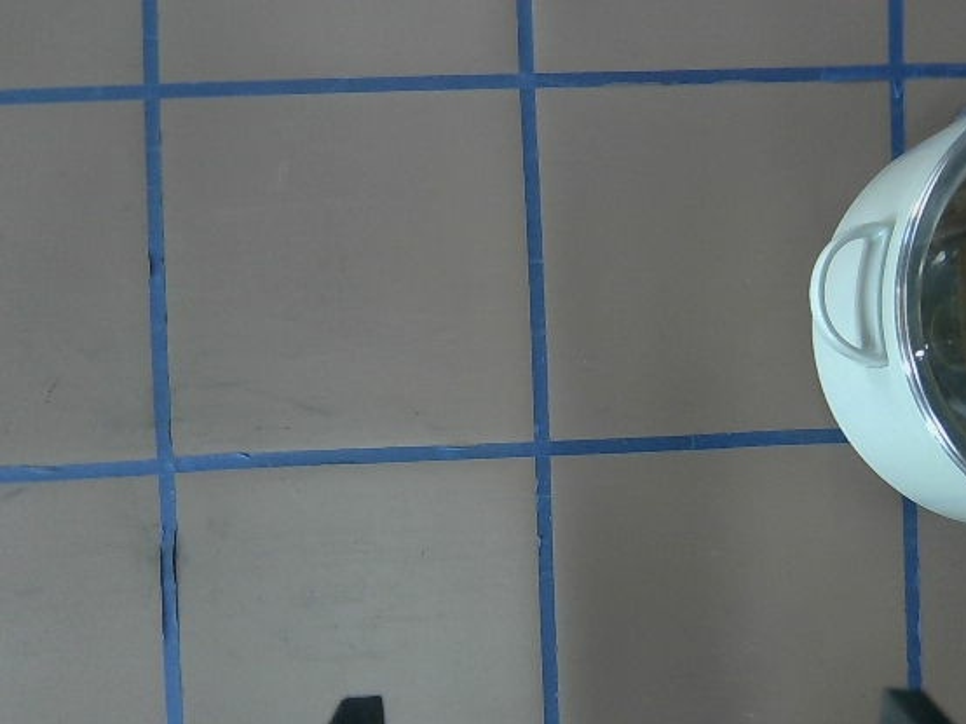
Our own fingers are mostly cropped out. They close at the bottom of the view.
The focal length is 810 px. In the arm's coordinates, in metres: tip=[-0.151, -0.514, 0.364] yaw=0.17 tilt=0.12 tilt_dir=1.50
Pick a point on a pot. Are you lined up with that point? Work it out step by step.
Pot: pixel (919, 393)
Going straight down, the gripper lands at: (567, 516)
Error right in the picture ≈ 0.169 m
Error up in the picture ≈ 0.073 m
Picture right, in the arm's axes = (cos(yaw), sin(yaw)) = (cos(0.17), sin(0.17)) = (0.986, 0.169)
Picture up, in the arm's axes = (-sin(yaw), cos(yaw)) = (-0.169, 0.986)
Move = error right × picture right + error up × picture up = 0.169 × (0.986, 0.169) + 0.073 × (-0.169, 0.986) = (0.154, 0.101) m
Target = tip + move = (-0.151, -0.514) + (0.154, 0.101) = (0.003, -0.413) m
Distance to move = √(0.154² + 0.101²) = 0.184 m
Lined up (within 0.02 m)? 0.184 ≥ 0.02, so no
